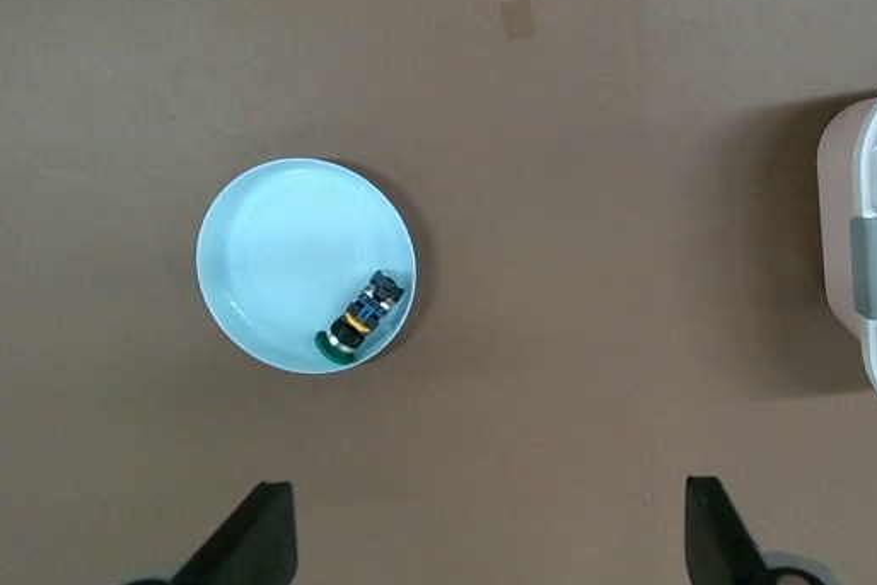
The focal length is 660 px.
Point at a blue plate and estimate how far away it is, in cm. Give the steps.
Pixel: (297, 234)
Opposite edges: (197, 266), (415, 266)
Apparent size = 415 - 197 = 218 px
True size: about 18.5 cm
Depth = focal length * true size / apparent size = 660 * 18.5 / 218 = 56.0 cm
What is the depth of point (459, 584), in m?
0.623
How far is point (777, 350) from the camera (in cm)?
57.6
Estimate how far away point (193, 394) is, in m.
0.596
